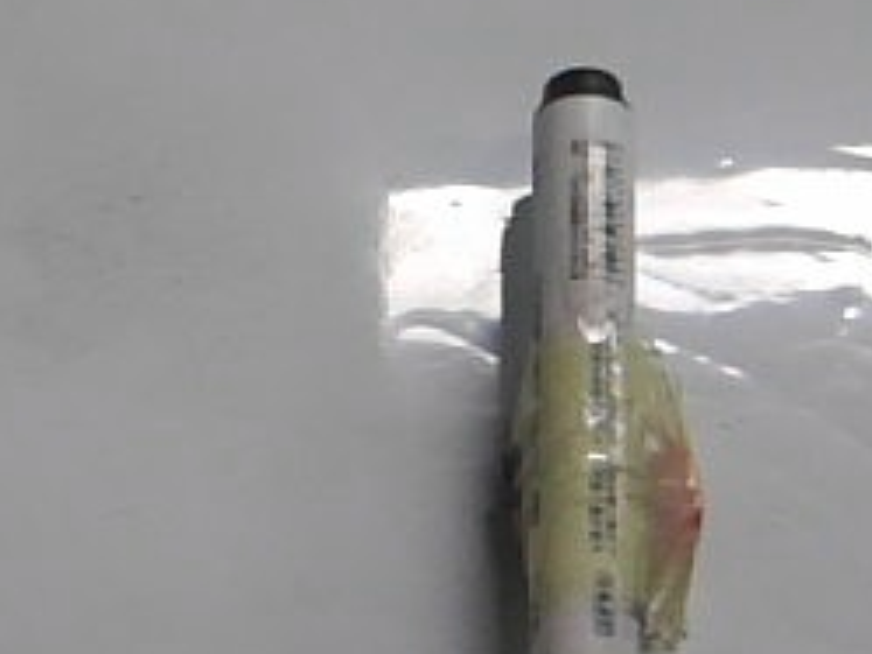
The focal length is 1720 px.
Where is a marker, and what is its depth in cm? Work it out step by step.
Pixel: (600, 428)
Opposite edges: (504, 494), (699, 468)
Size in pixels = sqrt((699 - 504)^2 + (494 - 468)^2) = 197 px
Actual size: about 3.1 cm
Distance = focal length * actual size / size in pixels = 1720 * 3.1 / 197 = 27.1 cm
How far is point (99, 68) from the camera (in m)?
0.313
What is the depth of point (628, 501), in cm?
25.3
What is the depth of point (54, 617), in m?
0.274
